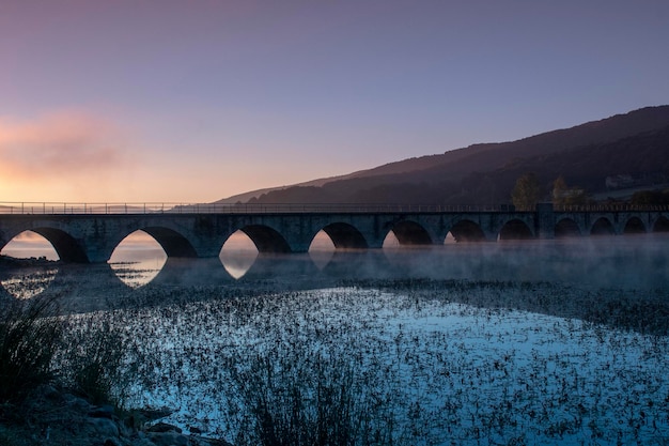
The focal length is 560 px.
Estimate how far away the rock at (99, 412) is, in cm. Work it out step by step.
Edge pixels: (89, 412), (114, 414)
Actual span ~ 35.9 cm
Apparent span = sqrt((114 - 89)**2 + (414 - 412)**2) = 25 px
Distance from the camera = focal length * actual span / apparent span = 560 * 35.9 / 25 = 804.2 cm
